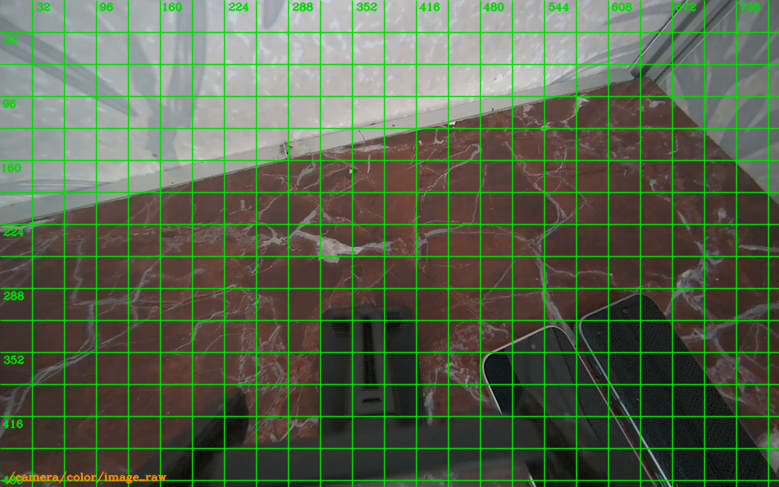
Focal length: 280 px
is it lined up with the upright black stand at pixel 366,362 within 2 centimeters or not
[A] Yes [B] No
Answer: [B] No
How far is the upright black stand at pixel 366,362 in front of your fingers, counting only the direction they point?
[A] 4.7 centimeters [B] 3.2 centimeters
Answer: [A] 4.7 centimeters
